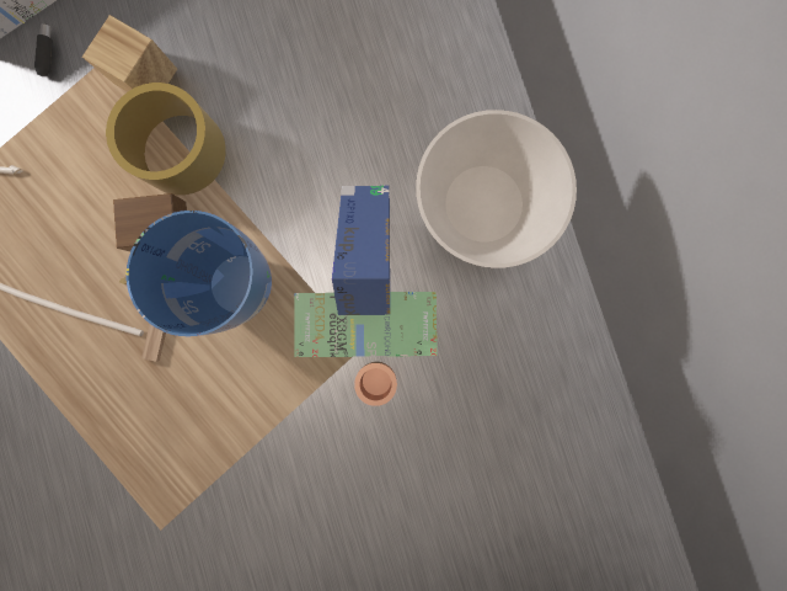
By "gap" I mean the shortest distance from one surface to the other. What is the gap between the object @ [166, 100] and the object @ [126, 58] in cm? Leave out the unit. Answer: 1.0
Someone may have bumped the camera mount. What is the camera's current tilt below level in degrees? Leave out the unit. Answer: 87
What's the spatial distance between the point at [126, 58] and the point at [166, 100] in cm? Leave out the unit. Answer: 4.6
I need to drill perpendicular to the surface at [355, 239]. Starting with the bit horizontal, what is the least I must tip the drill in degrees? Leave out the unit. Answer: 54
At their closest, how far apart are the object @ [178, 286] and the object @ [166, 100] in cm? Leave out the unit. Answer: 6.1
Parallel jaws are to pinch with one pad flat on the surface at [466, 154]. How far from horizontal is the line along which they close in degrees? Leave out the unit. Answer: 30
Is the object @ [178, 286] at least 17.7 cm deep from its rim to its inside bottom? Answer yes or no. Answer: No
